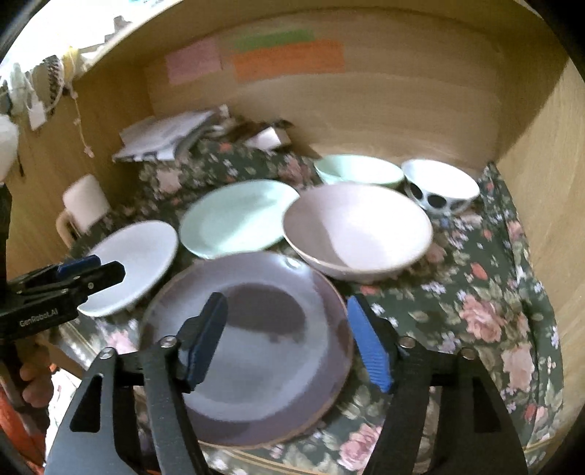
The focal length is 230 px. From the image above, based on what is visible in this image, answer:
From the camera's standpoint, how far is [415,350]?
0.212 feet

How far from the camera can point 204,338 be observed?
7.9 cm

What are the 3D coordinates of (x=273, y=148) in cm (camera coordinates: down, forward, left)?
(-16.4, 37.3, 2.3)

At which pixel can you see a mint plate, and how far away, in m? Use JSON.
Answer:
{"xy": [238, 216], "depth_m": 0.343}

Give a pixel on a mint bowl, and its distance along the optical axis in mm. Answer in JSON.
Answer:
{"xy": [358, 171], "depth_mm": 386}

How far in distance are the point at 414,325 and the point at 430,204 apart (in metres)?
0.210

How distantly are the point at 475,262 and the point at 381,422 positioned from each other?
8.98 inches

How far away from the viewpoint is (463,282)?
0.649ft

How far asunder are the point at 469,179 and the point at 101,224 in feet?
2.159

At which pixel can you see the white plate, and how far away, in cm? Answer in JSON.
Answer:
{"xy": [135, 259], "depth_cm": 29.1}

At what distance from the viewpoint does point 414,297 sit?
0.194 metres

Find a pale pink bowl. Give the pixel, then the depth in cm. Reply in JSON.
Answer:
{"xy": [358, 230], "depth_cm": 27.3}

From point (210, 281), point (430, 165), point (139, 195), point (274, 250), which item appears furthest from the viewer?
point (139, 195)

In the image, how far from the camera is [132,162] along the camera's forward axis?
0.412 meters

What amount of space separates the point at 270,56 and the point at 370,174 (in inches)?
11.48

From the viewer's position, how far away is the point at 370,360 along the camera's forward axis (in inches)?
2.96

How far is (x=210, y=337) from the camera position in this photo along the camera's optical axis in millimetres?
84

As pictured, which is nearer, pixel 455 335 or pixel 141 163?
pixel 455 335

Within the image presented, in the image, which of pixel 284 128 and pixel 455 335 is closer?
pixel 455 335

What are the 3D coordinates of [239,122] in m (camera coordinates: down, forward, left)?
(-0.233, 0.389, 0.091)

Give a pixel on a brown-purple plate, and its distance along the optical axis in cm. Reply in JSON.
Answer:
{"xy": [255, 346], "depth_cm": 18.2}

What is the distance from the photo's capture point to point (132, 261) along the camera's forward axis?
0.287 meters
